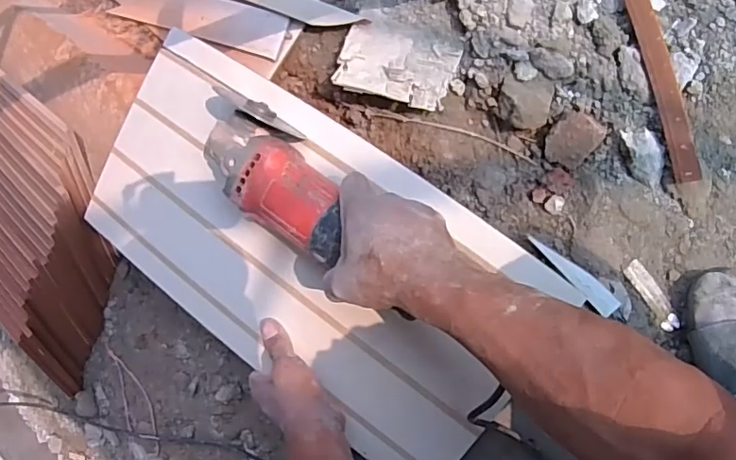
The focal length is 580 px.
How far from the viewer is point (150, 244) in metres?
0.605

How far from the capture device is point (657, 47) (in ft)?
1.626

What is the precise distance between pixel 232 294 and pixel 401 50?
29.9cm

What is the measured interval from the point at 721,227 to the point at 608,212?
125 mm

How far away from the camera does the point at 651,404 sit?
0.804ft

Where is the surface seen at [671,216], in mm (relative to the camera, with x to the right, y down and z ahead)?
(302, -22, 525)

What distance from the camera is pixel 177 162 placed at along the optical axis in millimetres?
586

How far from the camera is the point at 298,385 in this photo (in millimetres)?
490

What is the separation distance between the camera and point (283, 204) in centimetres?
47.1

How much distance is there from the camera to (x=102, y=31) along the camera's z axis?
0.753 m

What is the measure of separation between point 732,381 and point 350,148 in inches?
16.50

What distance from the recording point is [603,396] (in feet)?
0.871

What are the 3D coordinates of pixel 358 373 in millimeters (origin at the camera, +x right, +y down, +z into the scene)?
(-9, 133, 529)

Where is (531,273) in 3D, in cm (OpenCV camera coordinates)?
(13.8, 3.5, 47.9)

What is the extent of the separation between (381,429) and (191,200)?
299 mm

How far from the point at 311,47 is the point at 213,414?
477 millimetres

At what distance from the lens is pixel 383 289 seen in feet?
1.273
